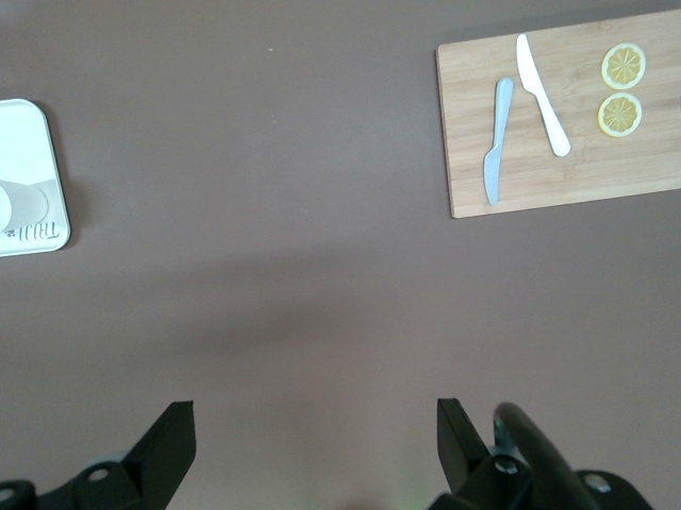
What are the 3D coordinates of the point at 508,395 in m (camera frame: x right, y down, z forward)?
(0.261, 0.220, 0.647)

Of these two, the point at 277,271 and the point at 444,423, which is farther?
the point at 277,271

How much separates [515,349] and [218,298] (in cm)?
46.4

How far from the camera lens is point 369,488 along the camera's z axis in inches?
26.59

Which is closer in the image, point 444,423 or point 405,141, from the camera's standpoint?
point 444,423

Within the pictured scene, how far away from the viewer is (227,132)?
0.593 metres

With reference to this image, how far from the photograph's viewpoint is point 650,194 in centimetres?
59.5

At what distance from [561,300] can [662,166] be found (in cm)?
23.5

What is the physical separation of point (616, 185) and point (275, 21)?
537 millimetres

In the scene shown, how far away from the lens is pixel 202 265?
24.52 inches

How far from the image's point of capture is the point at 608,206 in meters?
0.599

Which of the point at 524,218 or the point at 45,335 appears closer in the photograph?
the point at 524,218

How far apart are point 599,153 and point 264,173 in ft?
1.574

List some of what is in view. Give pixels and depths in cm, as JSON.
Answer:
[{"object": "pale wooden rectangular cutting board", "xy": [468, 159], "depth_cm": 58.0}]

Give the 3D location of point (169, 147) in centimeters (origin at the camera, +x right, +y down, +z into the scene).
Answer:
(-25.2, -16.0, 59.8)

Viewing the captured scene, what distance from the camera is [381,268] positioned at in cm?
61.9

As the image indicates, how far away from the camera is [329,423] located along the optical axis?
65.8 cm

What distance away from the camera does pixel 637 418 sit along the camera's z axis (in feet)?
2.129
